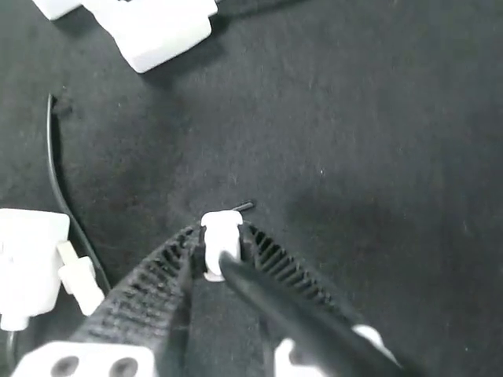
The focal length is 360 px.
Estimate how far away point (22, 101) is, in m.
0.204
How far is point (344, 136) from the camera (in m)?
0.189
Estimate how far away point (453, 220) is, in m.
0.178
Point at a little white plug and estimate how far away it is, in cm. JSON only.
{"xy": [77, 275], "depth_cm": 16.7}
